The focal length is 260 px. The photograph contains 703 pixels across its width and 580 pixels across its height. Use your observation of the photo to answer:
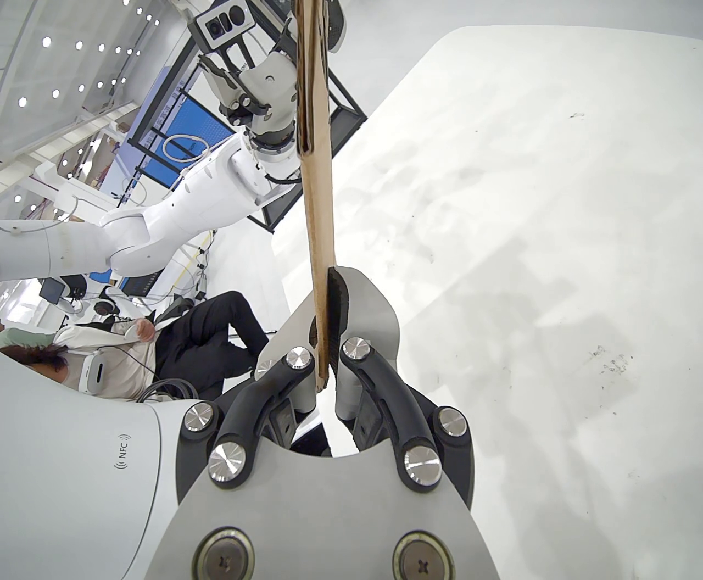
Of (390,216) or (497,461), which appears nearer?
(497,461)

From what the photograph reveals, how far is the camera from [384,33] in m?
2.466

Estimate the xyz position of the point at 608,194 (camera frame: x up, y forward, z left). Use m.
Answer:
(0.081, 0.216, -0.256)

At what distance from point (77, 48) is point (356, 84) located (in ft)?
14.405

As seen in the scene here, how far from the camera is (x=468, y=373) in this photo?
9.76 inches

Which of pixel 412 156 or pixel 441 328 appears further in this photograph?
pixel 412 156

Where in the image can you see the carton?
[315,165]

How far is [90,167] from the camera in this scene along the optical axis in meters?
4.179

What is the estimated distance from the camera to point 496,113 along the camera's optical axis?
34.3 cm

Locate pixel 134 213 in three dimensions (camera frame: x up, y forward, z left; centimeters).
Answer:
(11.9, 45.6, 34.2)

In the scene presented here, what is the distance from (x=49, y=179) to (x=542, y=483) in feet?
16.723

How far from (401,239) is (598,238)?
220 millimetres

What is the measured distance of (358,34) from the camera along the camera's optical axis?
116.62 inches

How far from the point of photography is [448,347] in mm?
271

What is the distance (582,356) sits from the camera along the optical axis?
19.2 cm

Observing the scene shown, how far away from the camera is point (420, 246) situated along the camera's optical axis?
35.0cm

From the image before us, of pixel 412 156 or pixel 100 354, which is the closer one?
pixel 412 156

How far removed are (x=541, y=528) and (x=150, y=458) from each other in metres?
0.387
